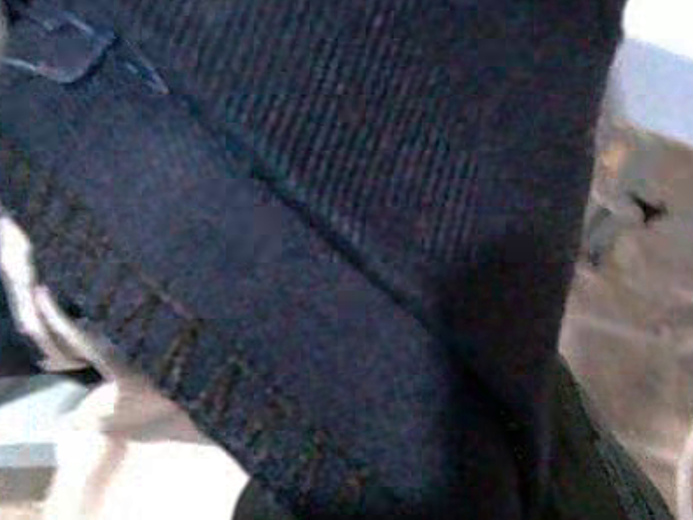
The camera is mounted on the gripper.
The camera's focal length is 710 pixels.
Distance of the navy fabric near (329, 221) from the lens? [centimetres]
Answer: 5.8 centimetres.
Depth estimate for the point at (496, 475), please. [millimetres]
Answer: 59 millimetres.
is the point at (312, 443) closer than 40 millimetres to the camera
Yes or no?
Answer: No.
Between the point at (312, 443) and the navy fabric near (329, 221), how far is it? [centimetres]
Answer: 1.8 centimetres.
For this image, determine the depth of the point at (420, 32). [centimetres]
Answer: 6.0 centimetres.
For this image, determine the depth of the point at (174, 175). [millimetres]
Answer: 61 millimetres.
